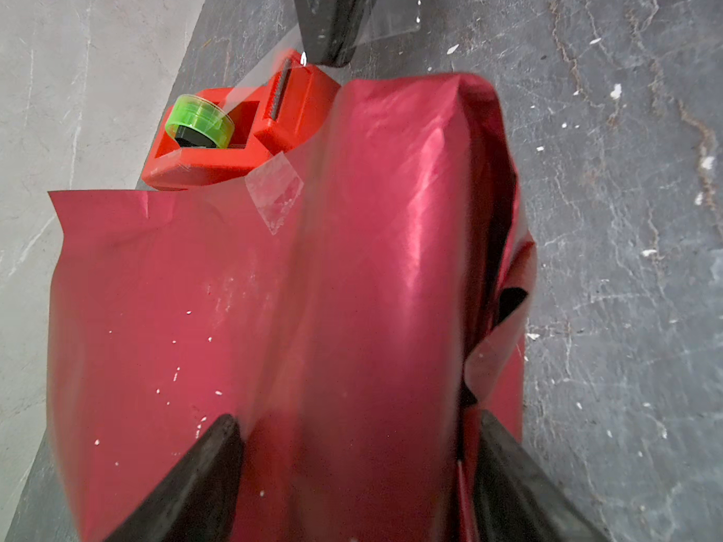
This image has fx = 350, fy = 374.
point 340,453 depth value: 3 inches.
point 583,34 distance from point 590,406: 6 inches.
depth diff point 583,34 - point 590,406: 1 inch.
